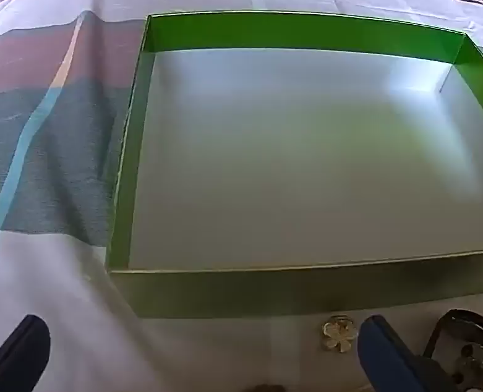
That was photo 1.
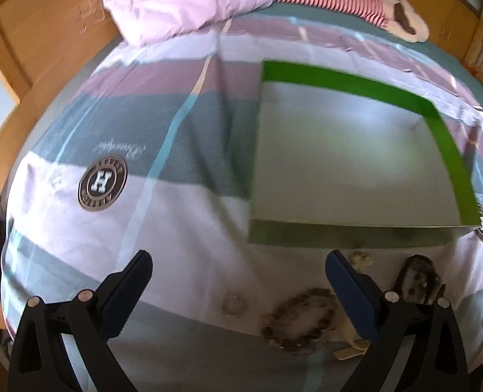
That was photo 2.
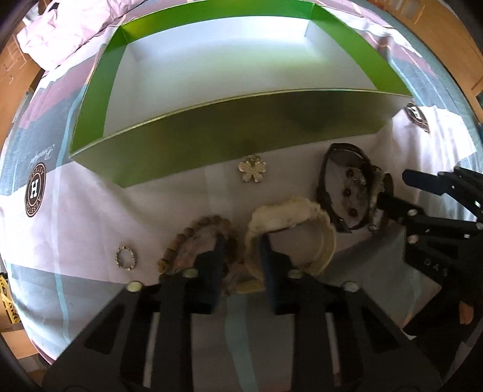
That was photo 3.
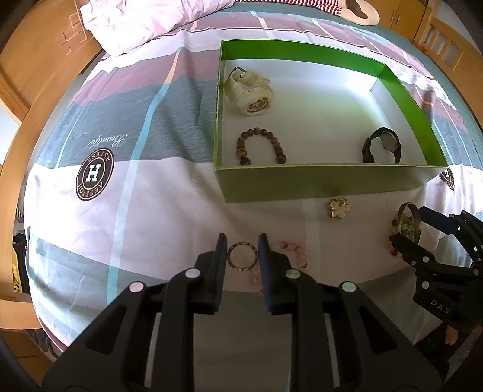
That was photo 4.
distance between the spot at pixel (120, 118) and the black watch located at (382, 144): 402 mm
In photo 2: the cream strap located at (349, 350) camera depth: 145 mm
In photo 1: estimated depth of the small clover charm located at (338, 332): 201 mm
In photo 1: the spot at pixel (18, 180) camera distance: 256 mm
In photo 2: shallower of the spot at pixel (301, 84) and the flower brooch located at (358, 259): The flower brooch located at (358, 259)
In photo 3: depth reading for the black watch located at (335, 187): 148 mm
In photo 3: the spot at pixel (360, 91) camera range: 90 mm
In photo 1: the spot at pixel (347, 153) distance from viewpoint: 281 mm
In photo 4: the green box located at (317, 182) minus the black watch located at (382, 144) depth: -64 mm
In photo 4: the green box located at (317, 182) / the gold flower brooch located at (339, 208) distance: 52 mm
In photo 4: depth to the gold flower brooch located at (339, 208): 170 mm
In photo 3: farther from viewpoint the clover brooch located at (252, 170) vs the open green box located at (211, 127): The clover brooch
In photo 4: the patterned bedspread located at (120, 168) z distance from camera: 202 mm
